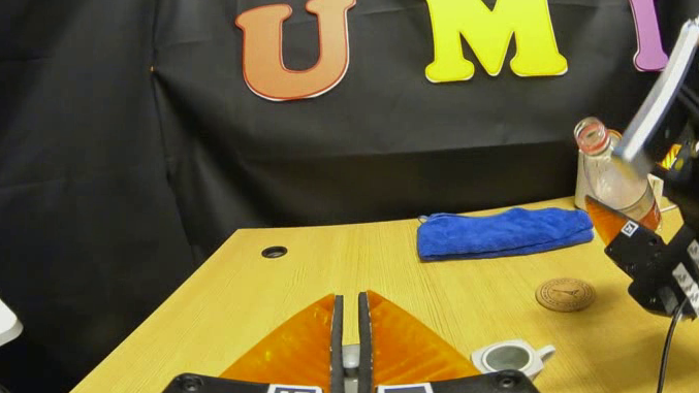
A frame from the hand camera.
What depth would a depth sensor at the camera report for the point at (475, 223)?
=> 62.2 cm
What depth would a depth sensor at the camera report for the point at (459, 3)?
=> 60.1 cm
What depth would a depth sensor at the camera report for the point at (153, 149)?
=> 73.9 cm
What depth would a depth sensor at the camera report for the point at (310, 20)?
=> 67.9 cm
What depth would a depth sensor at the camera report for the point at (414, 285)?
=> 49.3 cm
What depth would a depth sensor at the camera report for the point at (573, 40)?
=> 56.6 cm
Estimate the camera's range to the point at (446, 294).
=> 45.4 cm
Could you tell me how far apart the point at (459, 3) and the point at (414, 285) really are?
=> 67.8 cm
